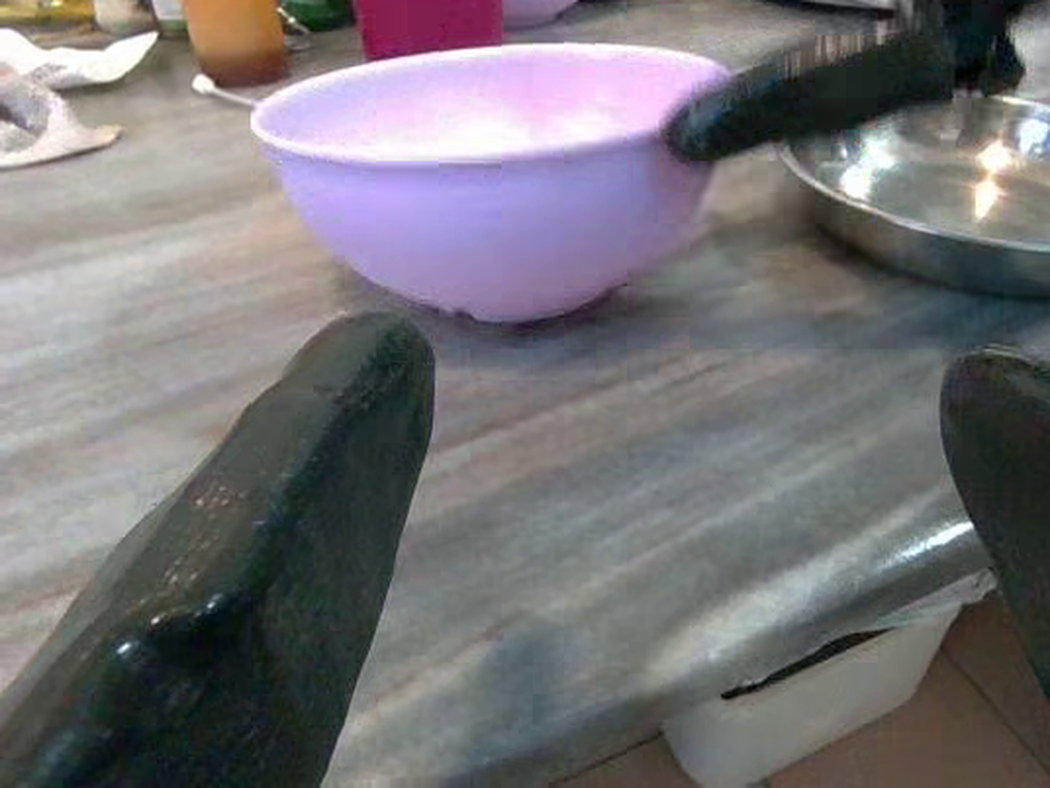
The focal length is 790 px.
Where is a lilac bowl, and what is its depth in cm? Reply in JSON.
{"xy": [498, 185], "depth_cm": 18.0}
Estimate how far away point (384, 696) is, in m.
0.144
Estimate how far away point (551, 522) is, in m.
0.180
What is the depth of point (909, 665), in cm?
82.3
